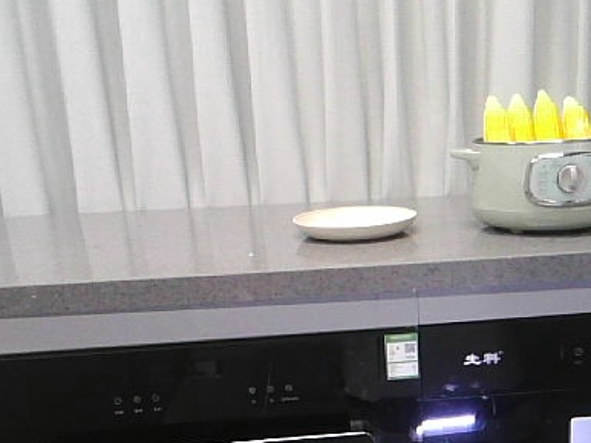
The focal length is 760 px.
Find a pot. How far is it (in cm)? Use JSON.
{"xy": [551, 184], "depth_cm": 106.6}
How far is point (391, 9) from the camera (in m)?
1.473
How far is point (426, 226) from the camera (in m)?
1.252
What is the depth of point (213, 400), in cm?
102.7
